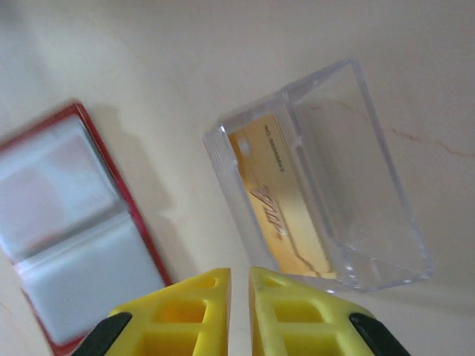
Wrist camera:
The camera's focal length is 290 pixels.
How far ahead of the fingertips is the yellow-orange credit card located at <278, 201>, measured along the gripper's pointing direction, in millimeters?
66 mm.
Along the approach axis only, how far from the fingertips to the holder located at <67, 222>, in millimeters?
It's 92 mm.
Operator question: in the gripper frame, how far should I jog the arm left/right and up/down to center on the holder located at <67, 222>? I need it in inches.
It's 4.6 in left and 1.7 in down.
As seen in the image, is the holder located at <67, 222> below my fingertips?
No.
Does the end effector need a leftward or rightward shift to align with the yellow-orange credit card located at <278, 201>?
Right, no doubt.
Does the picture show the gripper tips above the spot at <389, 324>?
Yes.
